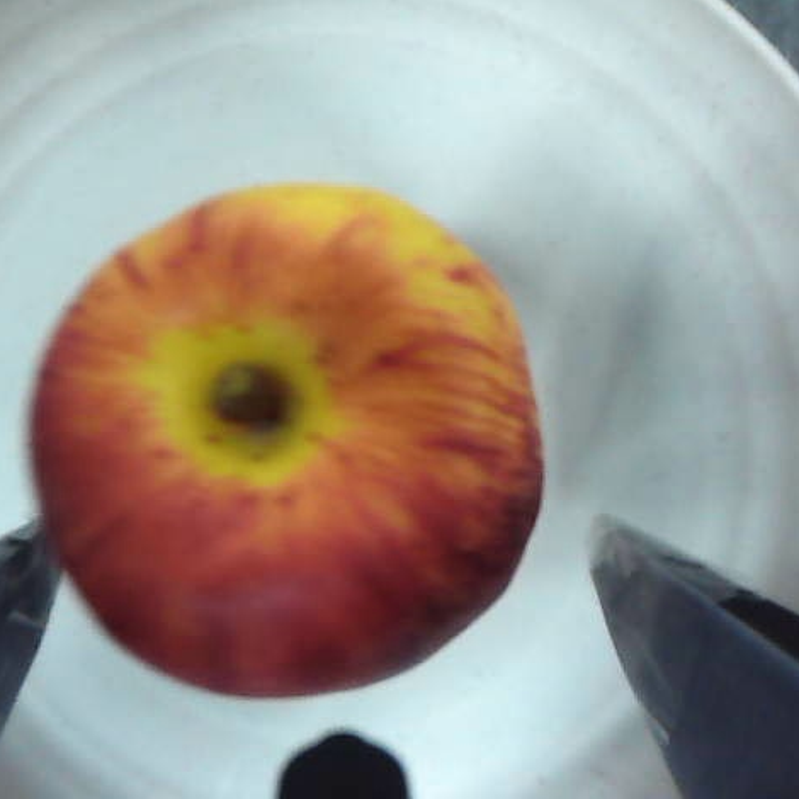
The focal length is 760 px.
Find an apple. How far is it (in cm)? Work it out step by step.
Pixel: (286, 437)
Opposite edges: (249, 189), (320, 690)
Size in the image = √((320 − 249)² + (690 − 189)²) = 506 px
Real size ≈ 6.7 cm
Distance from the camera = focal length × real size / size in the image = 760 × 6.7 / 506 = 10.1 cm
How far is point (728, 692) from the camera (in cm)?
9.8
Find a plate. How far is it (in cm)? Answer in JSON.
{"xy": [651, 182], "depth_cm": 15.9}
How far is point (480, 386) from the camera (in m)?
0.10
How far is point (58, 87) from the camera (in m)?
0.17
